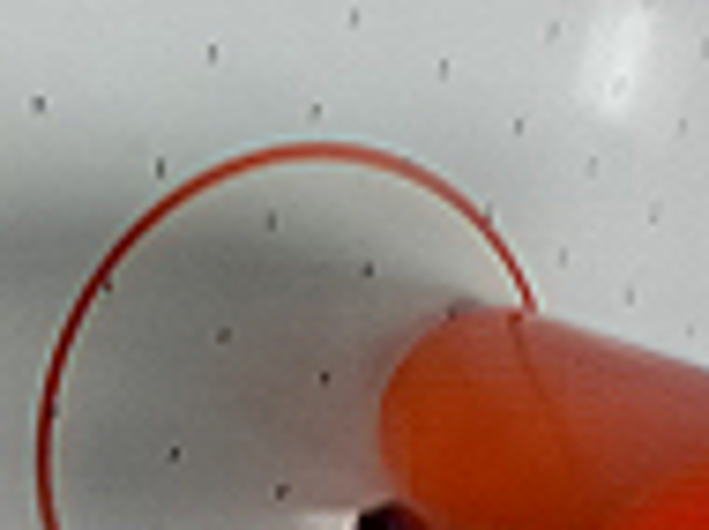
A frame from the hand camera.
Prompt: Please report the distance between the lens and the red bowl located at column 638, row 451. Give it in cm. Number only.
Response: 9.7

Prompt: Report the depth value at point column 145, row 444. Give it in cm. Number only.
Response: 13.9

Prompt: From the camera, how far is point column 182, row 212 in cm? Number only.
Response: 14.1

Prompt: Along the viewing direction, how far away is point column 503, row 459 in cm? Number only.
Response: 11.7

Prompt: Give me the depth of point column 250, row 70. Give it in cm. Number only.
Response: 14.7

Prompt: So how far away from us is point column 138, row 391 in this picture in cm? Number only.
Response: 13.8

